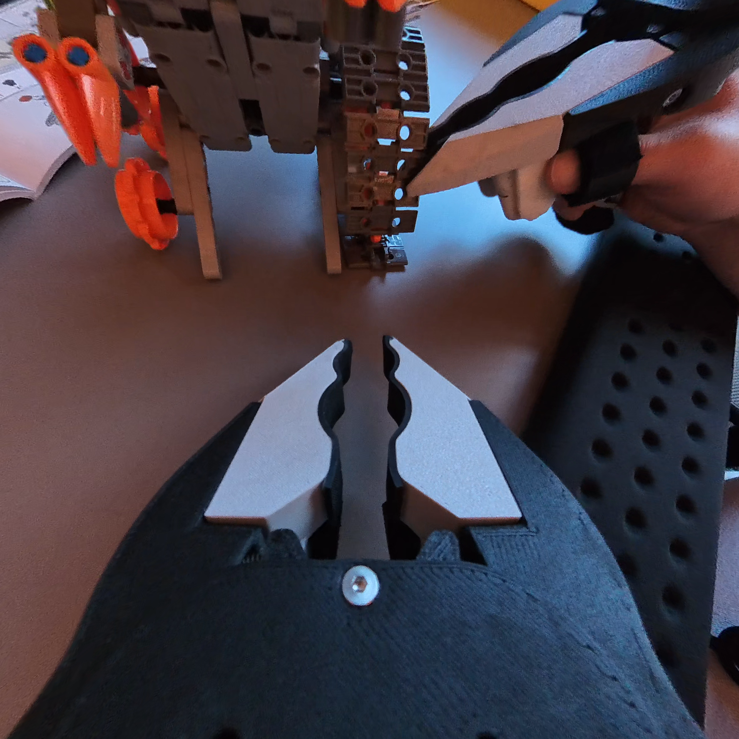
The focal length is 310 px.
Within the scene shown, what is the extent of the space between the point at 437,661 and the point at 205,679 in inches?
1.23

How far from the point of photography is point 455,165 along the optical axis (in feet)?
0.450

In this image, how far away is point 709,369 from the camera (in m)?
0.183

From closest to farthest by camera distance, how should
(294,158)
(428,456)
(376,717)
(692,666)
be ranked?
(376,717), (428,456), (692,666), (294,158)

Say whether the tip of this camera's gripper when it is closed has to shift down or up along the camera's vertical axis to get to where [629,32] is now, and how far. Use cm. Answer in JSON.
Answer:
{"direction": "up", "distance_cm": 12.8}

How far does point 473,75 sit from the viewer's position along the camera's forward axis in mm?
288

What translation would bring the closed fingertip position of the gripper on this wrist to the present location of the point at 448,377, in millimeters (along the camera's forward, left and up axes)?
(22, -45, -19)

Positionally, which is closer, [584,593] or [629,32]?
[584,593]

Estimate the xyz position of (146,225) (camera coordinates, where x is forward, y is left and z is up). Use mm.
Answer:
(148, 106, 69)

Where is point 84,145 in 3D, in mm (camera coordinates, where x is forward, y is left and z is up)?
(71, 65, 51)

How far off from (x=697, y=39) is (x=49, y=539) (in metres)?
0.301

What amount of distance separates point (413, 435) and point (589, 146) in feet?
0.487

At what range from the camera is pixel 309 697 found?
40mm

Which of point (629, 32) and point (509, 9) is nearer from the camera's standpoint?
point (629, 32)

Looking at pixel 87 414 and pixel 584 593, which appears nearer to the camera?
pixel 584 593

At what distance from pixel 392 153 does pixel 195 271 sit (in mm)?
118

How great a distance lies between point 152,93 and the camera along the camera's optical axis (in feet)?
0.497

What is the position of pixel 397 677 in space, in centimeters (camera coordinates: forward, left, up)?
(4.1, -0.4, -4.1)

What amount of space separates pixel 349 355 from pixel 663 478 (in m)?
0.164

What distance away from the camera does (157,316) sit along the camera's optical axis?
6.16 inches

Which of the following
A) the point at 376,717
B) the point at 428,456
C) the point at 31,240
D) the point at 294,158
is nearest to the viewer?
the point at 376,717

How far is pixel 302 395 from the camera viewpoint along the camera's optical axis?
0.322 ft

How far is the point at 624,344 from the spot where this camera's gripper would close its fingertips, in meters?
0.149

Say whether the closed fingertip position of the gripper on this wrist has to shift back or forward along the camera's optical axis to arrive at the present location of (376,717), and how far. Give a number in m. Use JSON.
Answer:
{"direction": "back", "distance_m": 0.115}

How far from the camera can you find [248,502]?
67 millimetres

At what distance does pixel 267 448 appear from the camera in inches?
3.15

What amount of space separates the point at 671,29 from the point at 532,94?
5.2cm
